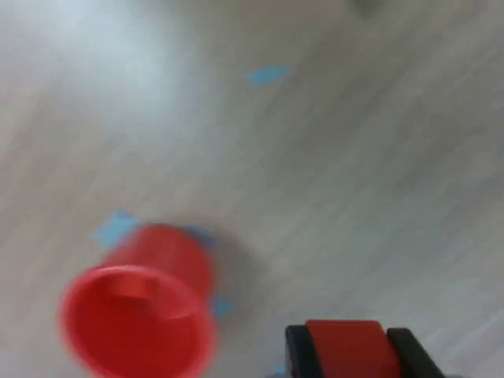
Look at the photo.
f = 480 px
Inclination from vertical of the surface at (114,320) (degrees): 4
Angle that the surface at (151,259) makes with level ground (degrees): 82
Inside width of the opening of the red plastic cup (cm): 8.4
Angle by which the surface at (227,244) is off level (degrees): 0
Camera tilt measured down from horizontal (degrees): 68
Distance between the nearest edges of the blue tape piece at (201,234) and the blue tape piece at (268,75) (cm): 10.7
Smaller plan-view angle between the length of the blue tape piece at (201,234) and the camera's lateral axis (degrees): 40
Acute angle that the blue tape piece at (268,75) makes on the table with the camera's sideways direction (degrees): 12
